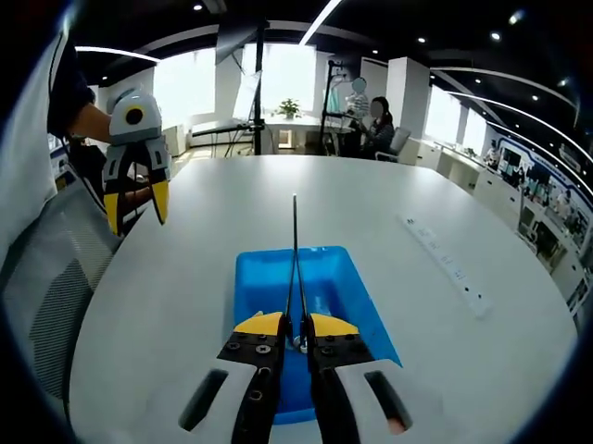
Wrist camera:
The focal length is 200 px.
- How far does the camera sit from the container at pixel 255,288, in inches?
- The depth is 8.6 in.
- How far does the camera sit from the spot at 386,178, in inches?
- The depth is 23.6 in.
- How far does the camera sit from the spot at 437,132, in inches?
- The depth is 139.2 in.
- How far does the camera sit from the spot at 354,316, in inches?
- The depth is 7.1 in.
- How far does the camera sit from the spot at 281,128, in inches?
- The depth is 78.9 in.
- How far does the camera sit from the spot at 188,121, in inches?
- The depth is 134.5 in.
